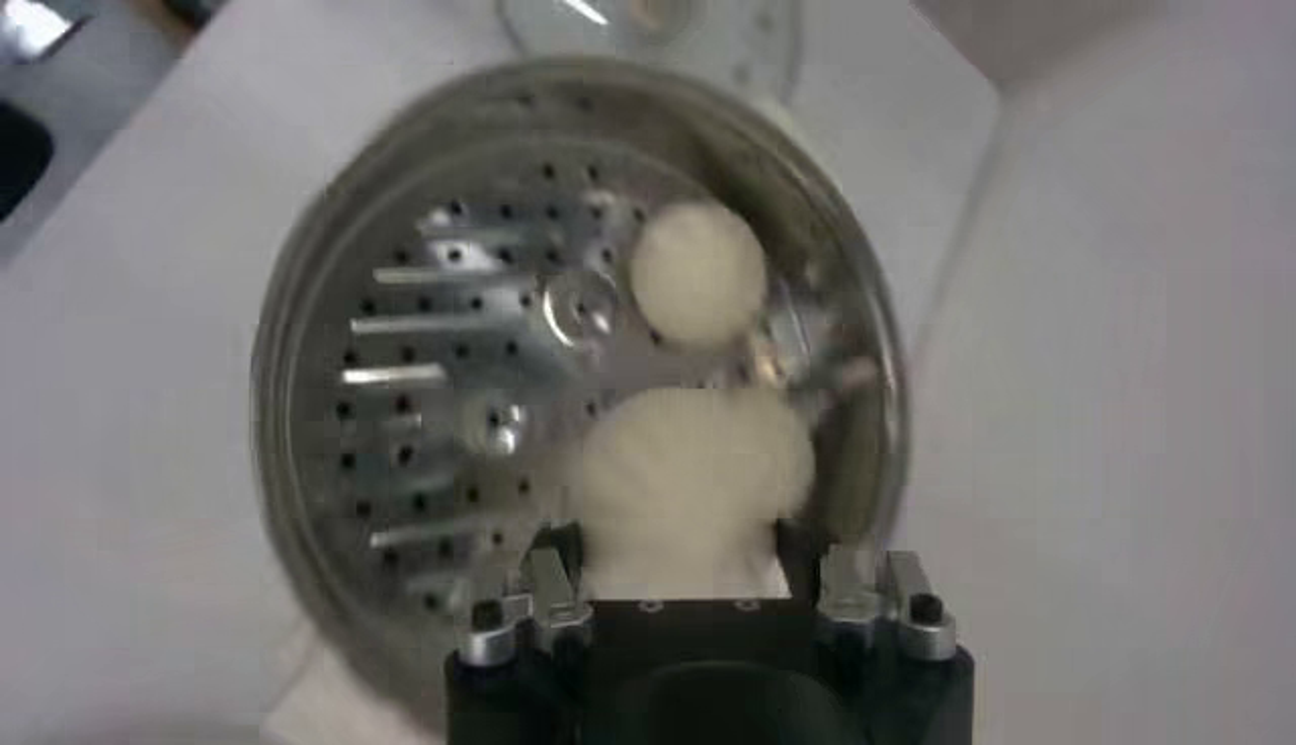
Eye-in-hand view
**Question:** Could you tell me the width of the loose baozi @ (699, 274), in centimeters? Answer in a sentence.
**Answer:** For the loose baozi @ (699, 274), the width is 7.2 cm.

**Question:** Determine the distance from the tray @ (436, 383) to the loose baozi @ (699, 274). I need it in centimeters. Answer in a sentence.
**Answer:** As the crow flies, the tray @ (436, 383) to the loose baozi @ (699, 274) is 13.9 cm.

